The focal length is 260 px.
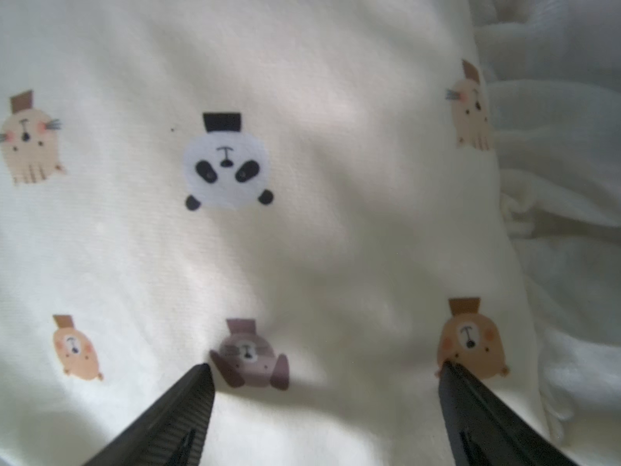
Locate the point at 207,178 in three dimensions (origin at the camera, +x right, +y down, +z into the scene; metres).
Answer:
(-0.034, -0.017, 0.087)

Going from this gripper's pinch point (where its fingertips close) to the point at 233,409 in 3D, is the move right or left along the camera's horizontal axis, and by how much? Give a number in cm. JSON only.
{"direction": "left", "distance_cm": 3.1}

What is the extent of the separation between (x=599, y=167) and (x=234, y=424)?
160 mm

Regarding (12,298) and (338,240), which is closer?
(338,240)

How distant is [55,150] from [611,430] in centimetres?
21.4

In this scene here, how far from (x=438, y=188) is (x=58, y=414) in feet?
0.61

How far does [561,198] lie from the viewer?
0.09m

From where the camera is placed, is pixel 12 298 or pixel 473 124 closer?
pixel 473 124

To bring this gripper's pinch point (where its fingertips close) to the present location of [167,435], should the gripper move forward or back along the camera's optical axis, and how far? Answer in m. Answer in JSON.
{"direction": "back", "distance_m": 0.021}

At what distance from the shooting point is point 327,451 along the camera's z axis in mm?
95

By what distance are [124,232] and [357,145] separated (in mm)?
84

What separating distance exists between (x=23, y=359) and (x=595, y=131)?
0.25 m

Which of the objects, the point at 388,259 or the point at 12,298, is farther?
the point at 12,298

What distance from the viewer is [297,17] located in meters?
0.08

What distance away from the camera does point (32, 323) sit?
0.11 metres

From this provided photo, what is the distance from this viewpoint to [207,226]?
0.09 meters

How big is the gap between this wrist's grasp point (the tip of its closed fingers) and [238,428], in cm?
3.5

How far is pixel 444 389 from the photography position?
0.09 metres

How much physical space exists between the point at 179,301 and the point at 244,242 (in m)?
0.03

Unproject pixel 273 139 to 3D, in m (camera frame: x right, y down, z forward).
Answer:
(-0.012, -0.028, 0.085)

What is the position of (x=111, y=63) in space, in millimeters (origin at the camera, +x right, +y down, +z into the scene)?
(-65, -51, 86)

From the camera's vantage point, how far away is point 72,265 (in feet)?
0.33

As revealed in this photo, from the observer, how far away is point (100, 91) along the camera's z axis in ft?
0.28

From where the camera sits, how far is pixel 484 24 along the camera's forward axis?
3.93 inches

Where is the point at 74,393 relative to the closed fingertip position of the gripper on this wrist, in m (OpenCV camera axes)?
(-0.110, 0.018, 0.026)
